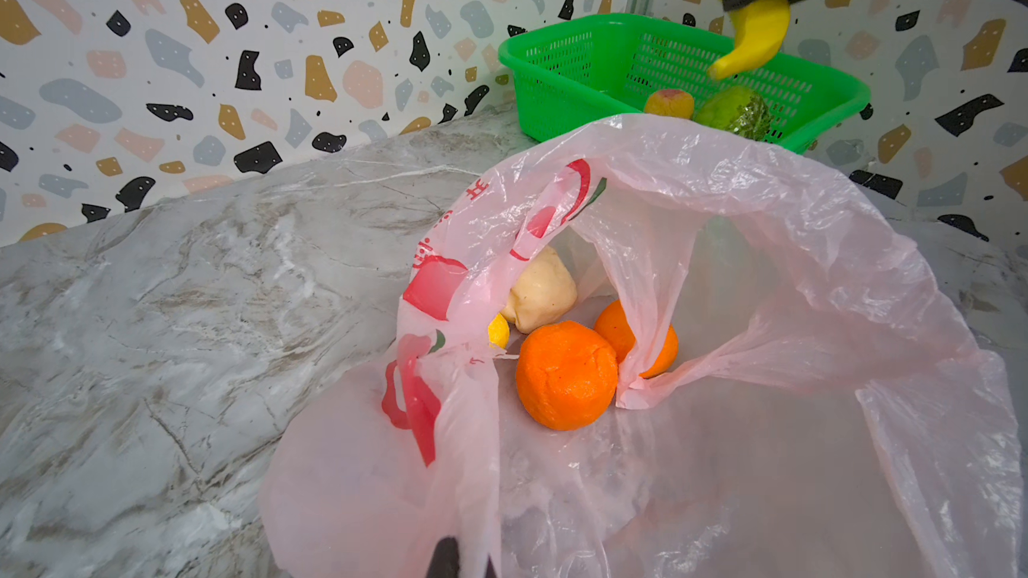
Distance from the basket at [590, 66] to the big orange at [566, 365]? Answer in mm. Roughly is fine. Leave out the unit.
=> 555
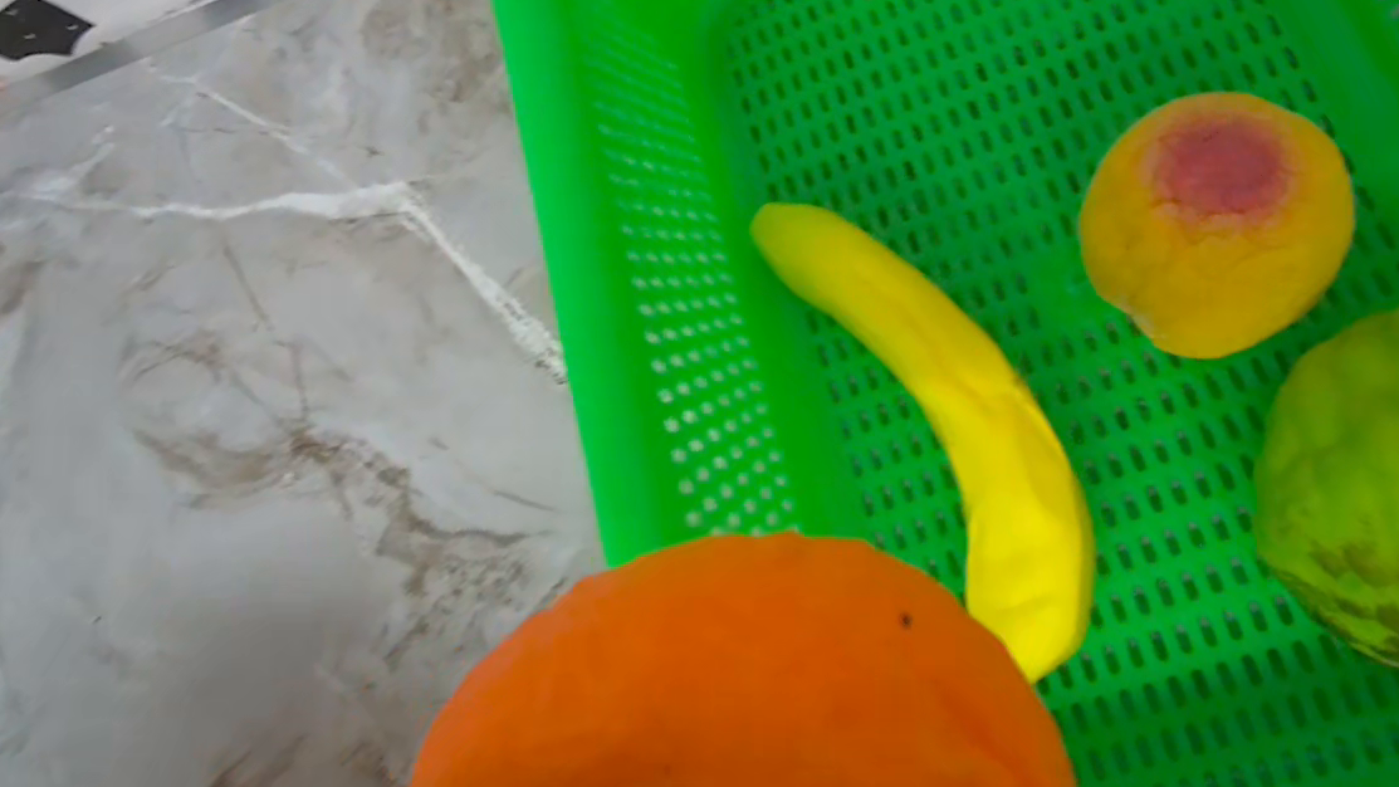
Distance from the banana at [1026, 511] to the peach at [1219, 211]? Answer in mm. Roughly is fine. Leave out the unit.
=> 82
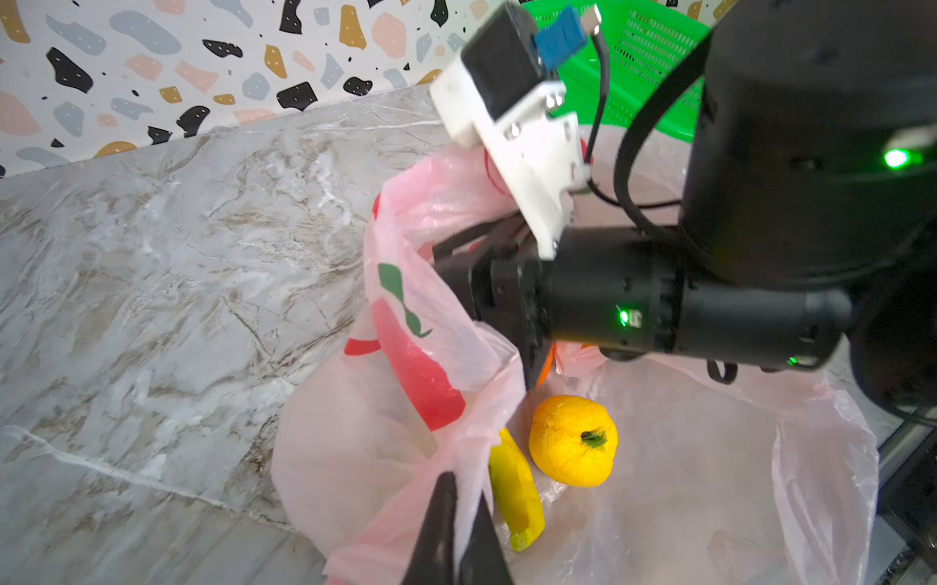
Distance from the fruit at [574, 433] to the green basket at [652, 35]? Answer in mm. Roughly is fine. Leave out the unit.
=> 635
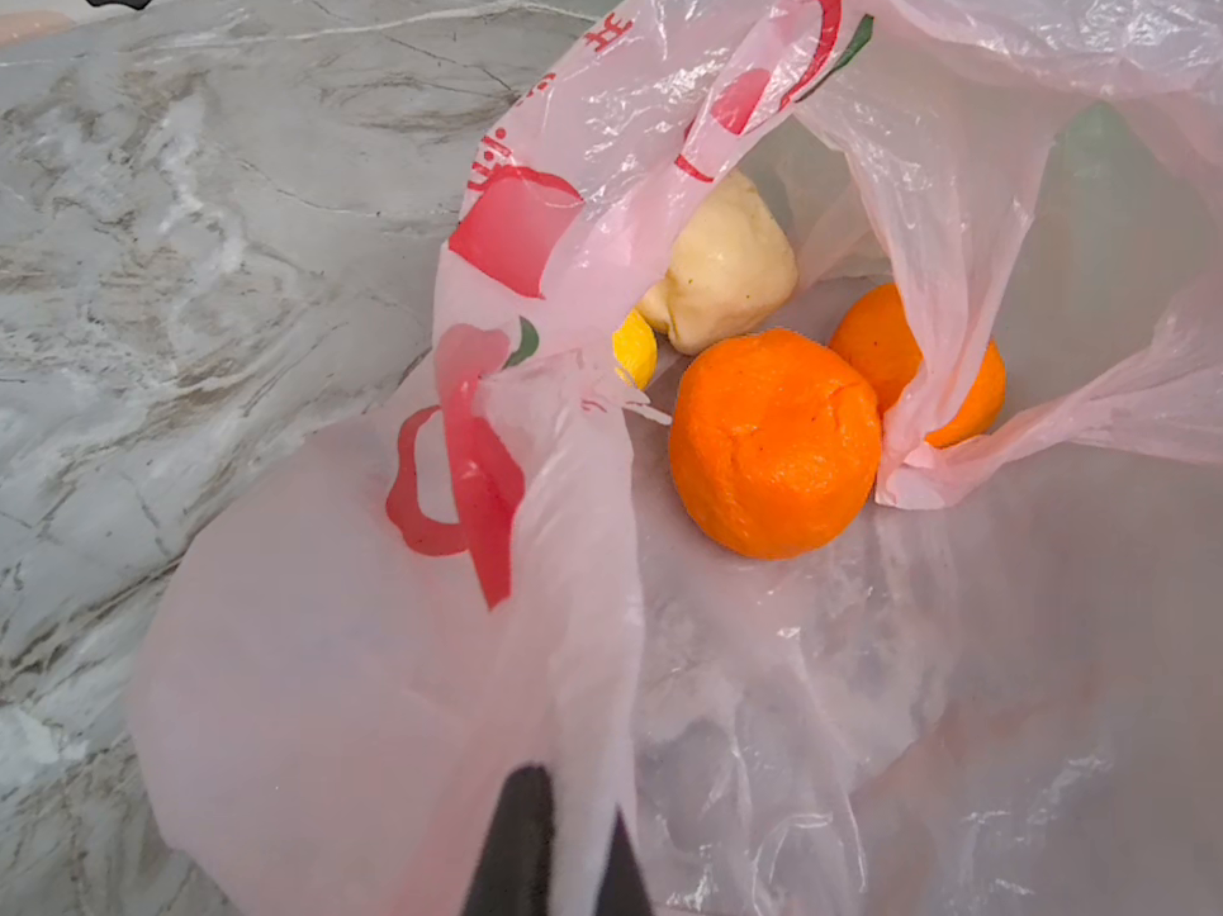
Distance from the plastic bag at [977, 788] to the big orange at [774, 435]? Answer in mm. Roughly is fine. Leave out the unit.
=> 113
